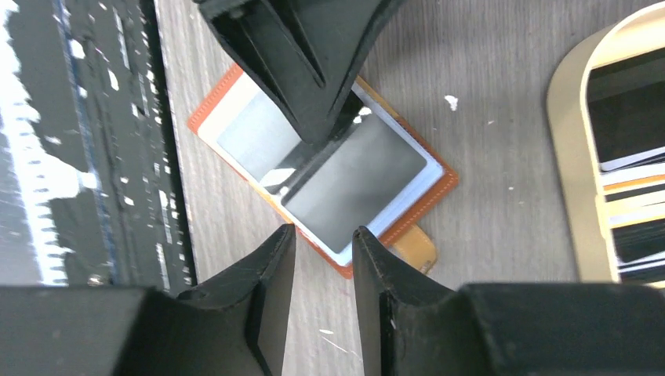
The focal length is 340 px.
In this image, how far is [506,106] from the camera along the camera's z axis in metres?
0.208

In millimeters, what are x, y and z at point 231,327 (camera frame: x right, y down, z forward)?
(-15, 21, 52)

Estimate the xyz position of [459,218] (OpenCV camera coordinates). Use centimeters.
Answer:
(8.7, 1.8, 22.4)

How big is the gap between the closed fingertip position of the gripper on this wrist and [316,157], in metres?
0.079

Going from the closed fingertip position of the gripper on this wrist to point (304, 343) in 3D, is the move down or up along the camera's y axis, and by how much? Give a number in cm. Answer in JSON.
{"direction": "down", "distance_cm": 9.7}

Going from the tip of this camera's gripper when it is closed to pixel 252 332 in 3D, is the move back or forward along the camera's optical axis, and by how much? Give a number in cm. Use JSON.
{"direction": "back", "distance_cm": 8.3}

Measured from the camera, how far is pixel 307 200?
0.733ft

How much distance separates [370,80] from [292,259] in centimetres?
13.5

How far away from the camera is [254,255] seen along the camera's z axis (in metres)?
0.106

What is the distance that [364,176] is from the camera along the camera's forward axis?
21.6cm

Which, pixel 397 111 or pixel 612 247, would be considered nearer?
pixel 612 247

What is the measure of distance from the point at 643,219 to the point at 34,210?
414 mm

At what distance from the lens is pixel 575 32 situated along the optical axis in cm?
19.6

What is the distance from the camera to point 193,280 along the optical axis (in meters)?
0.262

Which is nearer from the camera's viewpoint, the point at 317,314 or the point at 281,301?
the point at 281,301

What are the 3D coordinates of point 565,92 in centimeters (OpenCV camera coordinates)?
(12.4, -5.2, 17.6)

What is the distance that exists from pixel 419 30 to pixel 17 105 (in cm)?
29.3

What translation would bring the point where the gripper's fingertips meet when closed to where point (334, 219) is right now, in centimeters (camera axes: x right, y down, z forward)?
(0.7, 0.0, 7.4)

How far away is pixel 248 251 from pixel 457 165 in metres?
0.158

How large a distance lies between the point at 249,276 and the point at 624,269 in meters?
0.218

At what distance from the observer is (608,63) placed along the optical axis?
0.178 meters

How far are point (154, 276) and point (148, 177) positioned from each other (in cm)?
7.9

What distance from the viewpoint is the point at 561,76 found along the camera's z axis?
18.5 cm

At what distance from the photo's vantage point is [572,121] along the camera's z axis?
0.174 meters

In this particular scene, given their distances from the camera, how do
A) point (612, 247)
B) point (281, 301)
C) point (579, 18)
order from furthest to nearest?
1. point (579, 18)
2. point (612, 247)
3. point (281, 301)

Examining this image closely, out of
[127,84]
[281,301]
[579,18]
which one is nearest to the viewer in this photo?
[281,301]

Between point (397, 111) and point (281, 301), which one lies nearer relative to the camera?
point (281, 301)
